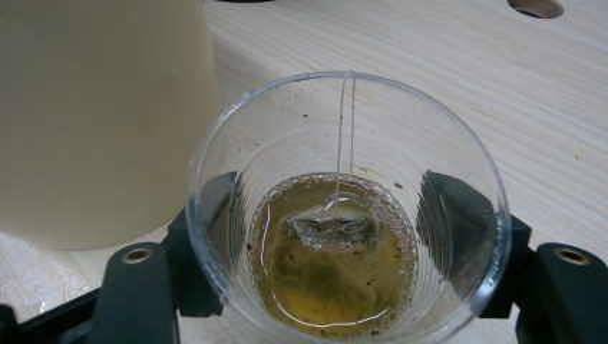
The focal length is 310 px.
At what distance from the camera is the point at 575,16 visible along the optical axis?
0.29m

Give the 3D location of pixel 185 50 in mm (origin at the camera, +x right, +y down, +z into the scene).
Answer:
(-45, -46, 118)

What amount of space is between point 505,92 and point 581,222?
103 millimetres

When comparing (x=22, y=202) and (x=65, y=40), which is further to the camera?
(x=22, y=202)

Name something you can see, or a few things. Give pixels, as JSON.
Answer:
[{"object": "tea bag", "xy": [333, 224]}, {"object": "clear plastic cup", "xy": [432, 178]}]

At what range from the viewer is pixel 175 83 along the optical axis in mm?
121

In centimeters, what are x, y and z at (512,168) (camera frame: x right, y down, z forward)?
(12.7, -0.2, 18.7)

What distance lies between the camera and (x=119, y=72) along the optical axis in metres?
0.10

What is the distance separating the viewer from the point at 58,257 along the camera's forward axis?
0.497 ft

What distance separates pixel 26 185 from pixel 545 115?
289 mm

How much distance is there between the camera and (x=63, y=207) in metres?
0.13

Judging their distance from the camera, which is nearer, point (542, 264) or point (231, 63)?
point (542, 264)

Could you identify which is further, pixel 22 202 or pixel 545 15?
pixel 545 15

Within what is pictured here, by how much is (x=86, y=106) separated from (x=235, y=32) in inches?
7.44

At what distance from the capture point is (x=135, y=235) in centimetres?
15.7

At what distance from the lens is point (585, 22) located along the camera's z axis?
0.919ft

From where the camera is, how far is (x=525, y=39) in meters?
0.26

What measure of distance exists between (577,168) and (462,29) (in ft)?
0.49
